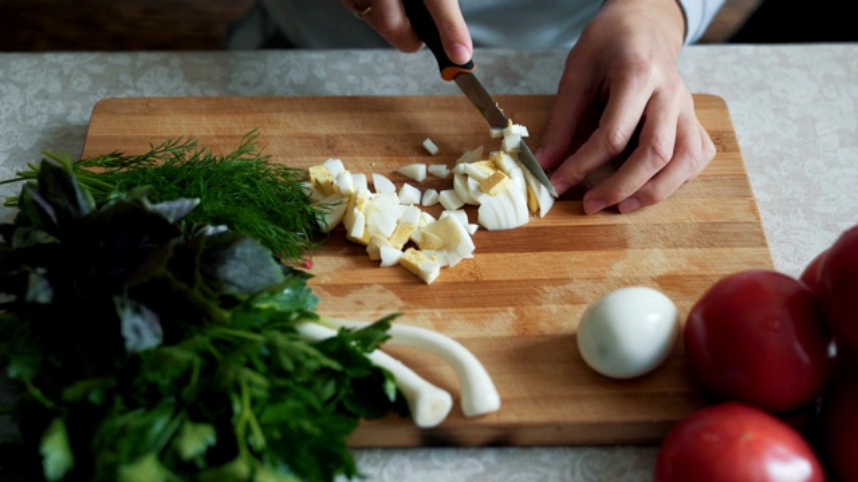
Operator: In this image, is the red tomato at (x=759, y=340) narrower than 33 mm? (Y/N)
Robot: N
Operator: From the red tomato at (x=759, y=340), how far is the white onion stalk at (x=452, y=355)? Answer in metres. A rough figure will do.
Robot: 0.15 m
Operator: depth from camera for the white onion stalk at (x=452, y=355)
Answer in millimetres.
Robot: 739 mm
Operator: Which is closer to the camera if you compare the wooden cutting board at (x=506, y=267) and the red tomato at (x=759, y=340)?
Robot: The red tomato
